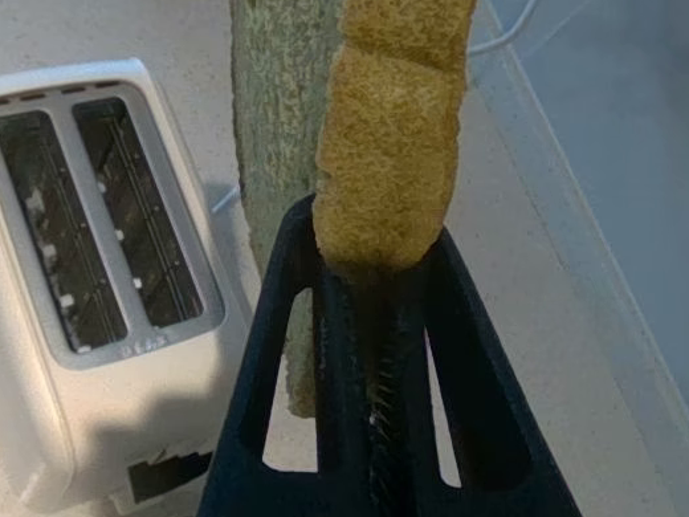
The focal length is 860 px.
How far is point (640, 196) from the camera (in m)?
0.707
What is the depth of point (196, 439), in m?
0.431
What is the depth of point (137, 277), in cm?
43.8
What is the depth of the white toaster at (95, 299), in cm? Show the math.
True size: about 22.8 cm
Edge pixels: (22, 73), (159, 494)
Size in the image = sqrt((159 - 22)^2 + (494 - 73)^2) = 443 px
Distance = focal length * true size / size in the image = 860 * 22.8 / 443 = 44.3 cm
